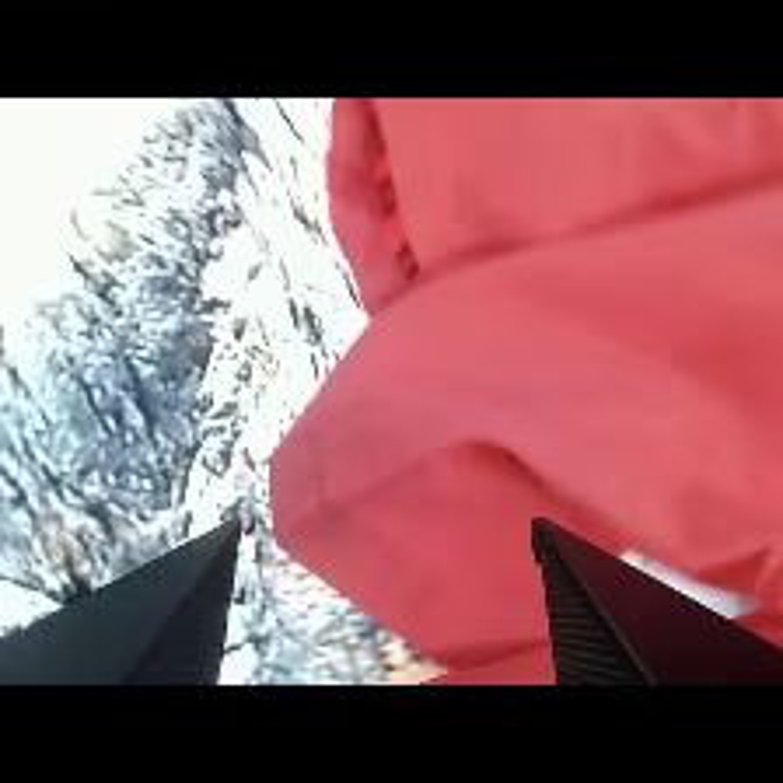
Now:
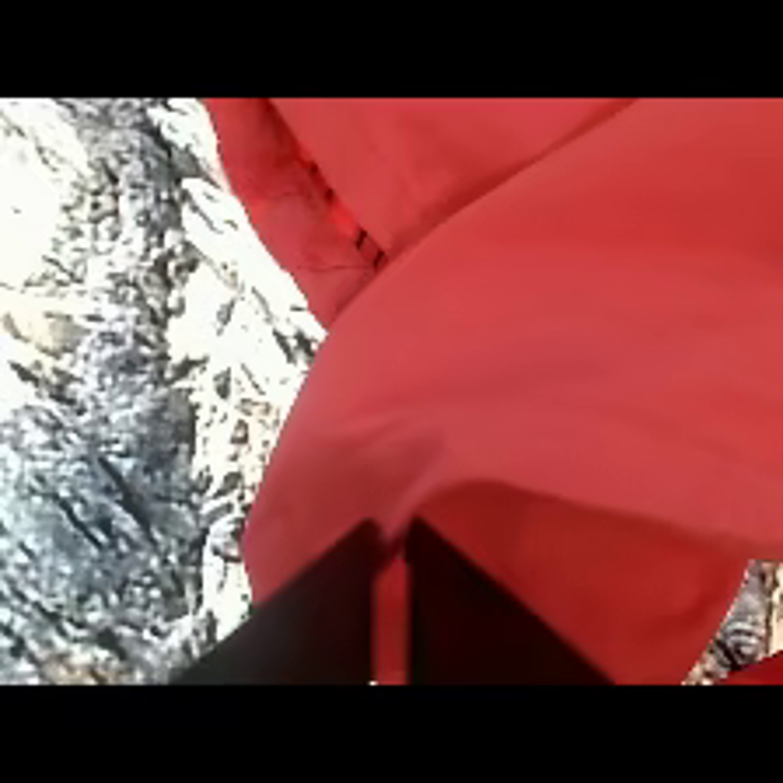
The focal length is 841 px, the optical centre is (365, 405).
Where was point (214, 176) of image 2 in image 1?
[269, 158]
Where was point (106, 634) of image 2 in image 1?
[98, 508]
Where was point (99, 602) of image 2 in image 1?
[97, 479]
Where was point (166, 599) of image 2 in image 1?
[154, 491]
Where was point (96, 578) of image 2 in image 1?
[99, 458]
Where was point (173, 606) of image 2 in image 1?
[159, 498]
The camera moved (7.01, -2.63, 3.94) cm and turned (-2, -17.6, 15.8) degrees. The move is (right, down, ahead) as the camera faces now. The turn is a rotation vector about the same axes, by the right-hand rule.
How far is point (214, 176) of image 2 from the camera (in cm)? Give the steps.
In image 1: (269, 158)
Lens distortion: small
Without the rotation = (269, 158) rotated by (2, 17.6, -15.8) degrees = (458, 126)
Disparity in x = 458 - 214 = 244 px
Pixels from centre = 458 - 365 = 93 px
Depth = (focal length * move right - pixels from centre * move ahead) / disparity = (841 * 7.01 - 93 * 3.94) / 244 = (5895.41 - 366.42) / 244 = 5528.99 / 244 = 22.7 cm
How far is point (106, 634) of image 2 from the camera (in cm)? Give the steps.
In image 1: (98, 508)
Lens distortion: small
Without the rotation = (98, 508) rotated by (2, 17.6, -15.8) degrees = (394, 506)
Disparity in x = 394 - 106 = 288 px
Pixels from centre = 394 - 365 = 29 px
Depth = (focal length * move right - pixels from centre * move ahead) / disparity = (841 * 7.01 - 29 * 3.94) / 288 = (5895.41 - 114.26) / 288 = 5781.15 / 288 = 20.1 cm
